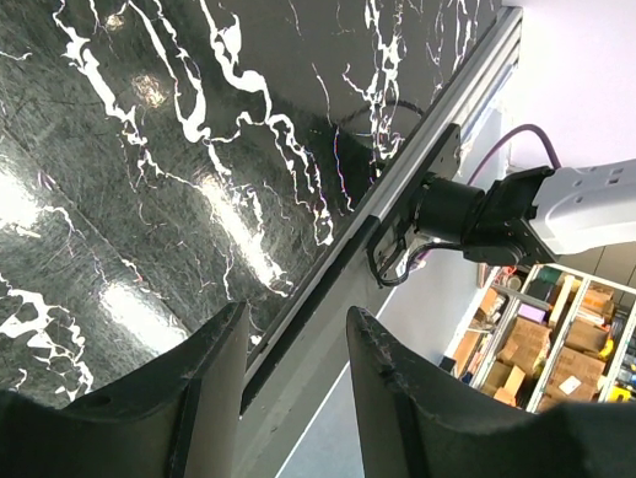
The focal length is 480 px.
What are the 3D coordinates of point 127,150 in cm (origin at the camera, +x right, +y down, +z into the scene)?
(-9.1, -4.2, 22.5)

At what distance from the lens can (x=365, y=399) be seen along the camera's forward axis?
0.352 ft

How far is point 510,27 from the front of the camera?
615 millimetres

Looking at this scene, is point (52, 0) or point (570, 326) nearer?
point (52, 0)

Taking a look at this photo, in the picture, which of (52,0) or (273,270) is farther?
(273,270)

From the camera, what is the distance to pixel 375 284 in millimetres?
512

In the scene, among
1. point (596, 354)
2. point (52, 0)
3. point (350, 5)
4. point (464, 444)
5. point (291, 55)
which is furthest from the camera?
point (596, 354)

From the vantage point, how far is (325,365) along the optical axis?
47.7 centimetres

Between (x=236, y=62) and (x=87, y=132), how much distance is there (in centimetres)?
9.5

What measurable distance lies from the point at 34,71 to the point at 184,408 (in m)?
0.168

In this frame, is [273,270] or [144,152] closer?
[144,152]

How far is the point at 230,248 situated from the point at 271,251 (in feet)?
0.148

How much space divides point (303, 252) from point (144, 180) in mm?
169

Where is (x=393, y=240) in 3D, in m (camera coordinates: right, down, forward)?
(0.078, 0.002, 0.497)

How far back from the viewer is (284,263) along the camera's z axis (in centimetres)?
36.6

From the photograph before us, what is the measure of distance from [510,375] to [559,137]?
3.170 m

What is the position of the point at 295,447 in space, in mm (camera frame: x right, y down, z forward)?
(-23, 212, 479)

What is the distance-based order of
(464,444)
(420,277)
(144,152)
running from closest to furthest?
(464,444), (144,152), (420,277)

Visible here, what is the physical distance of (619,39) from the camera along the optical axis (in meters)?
0.603

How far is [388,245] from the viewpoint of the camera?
493 mm

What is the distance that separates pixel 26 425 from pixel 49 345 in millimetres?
217

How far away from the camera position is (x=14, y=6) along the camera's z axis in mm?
169

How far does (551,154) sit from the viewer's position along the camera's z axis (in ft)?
1.586
